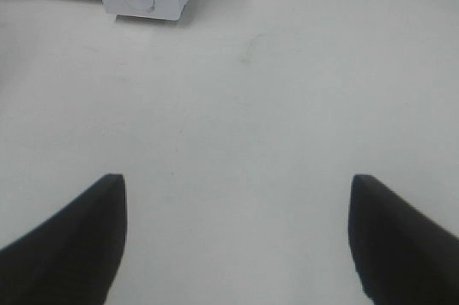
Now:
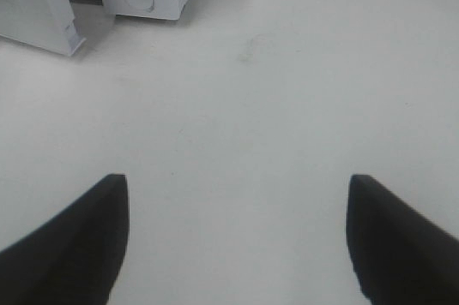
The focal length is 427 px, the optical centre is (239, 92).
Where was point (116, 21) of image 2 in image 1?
[116, 21]
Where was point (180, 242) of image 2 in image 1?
[181, 242]
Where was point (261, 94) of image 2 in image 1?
[261, 95]
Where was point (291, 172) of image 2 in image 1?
[291, 173]
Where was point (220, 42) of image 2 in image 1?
[220, 42]
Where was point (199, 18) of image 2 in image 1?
[199, 18]
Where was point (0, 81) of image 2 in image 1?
[0, 82]
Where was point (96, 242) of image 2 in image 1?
on the gripper
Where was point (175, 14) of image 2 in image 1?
[175, 15]
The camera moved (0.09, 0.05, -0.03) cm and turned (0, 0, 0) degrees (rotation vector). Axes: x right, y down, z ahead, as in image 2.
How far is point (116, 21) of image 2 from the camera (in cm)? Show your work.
In image 1: (116, 21)
Lens distortion: small
Without the rotation = (116, 21) rotated by (0, 0, 0) degrees = (116, 21)
Disparity in x = 116 - 116 = 0 px, too small to triangulate
Depth ≈ 54.4 cm
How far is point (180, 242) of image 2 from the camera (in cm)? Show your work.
In image 1: (181, 242)
Lens distortion: small
Without the rotation = (181, 242) rotated by (0, 0, 0) degrees = (181, 242)
Disparity in x = 181 - 180 = 1 px, too small to triangulate
Depth ≈ 35.9 cm
